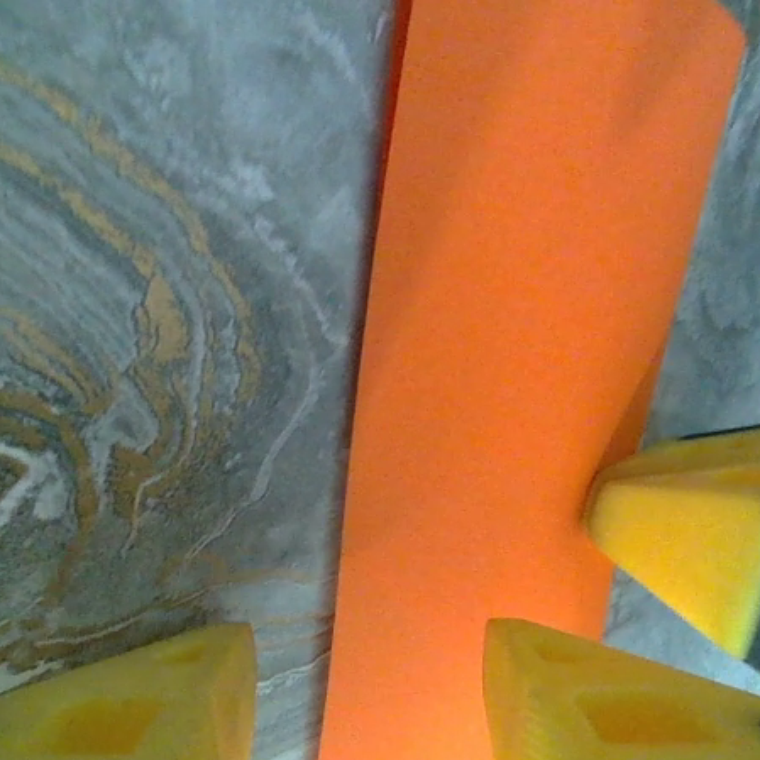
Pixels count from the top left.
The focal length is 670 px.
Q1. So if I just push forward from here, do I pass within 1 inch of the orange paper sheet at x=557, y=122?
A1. nope

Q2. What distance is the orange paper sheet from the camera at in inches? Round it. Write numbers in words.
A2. four inches

